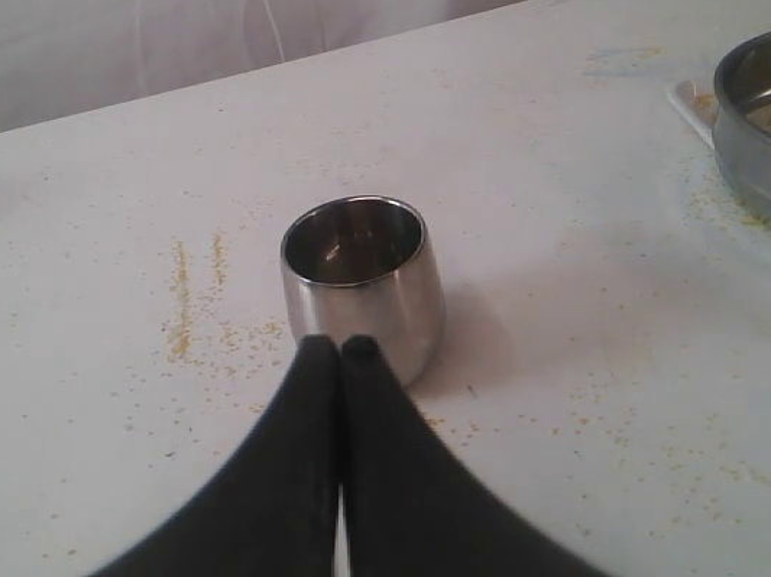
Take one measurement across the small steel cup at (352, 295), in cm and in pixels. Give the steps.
Real span ≈ 7.1 cm
Endpoints: (286, 306), (439, 281)
Apparent span = √((439 - 286)² + (306 - 281)²) = 155 px
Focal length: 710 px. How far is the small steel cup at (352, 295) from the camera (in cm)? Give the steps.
Depth = focal length · real span / apparent span = 710 · 7.1 / 155 = 32.5 cm
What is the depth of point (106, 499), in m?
0.32
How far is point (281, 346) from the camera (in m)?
0.37
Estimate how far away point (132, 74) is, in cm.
77.9
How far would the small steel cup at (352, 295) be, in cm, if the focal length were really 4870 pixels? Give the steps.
Depth = focal length · real span / apparent span = 4870 · 7.1 / 155 = 223.1 cm
